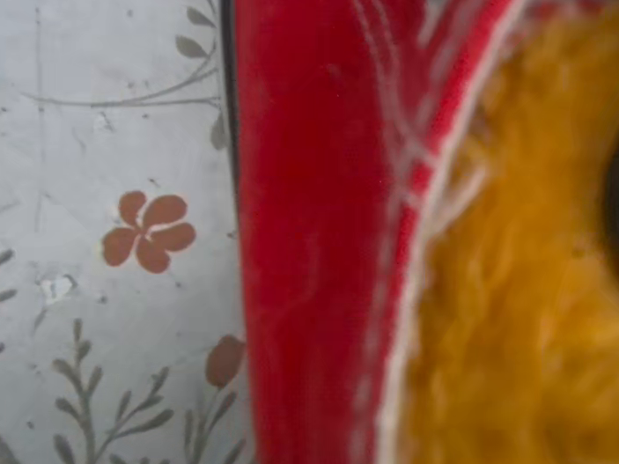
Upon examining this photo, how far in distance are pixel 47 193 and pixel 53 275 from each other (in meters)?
0.016

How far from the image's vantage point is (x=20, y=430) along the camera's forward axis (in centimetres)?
12.5

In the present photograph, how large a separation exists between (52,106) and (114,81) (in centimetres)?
1.2

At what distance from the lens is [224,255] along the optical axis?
5.18 inches

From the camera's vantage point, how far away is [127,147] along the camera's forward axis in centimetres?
14.0

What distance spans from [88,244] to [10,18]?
48 millimetres

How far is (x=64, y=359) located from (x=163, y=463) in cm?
2.6

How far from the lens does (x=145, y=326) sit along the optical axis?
5.06 inches

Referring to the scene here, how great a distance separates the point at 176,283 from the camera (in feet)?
0.429

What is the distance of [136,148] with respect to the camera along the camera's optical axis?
0.459ft

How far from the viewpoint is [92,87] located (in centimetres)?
14.4

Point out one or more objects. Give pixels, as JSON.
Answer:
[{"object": "red lace-up shoe", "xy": [316, 240]}]

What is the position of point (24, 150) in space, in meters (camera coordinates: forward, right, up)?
(0.141, -0.053, 0.014)

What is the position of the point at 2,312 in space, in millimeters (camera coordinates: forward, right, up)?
(132, -54, -15)

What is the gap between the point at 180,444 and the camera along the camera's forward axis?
0.398ft

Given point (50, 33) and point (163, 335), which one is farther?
point (50, 33)
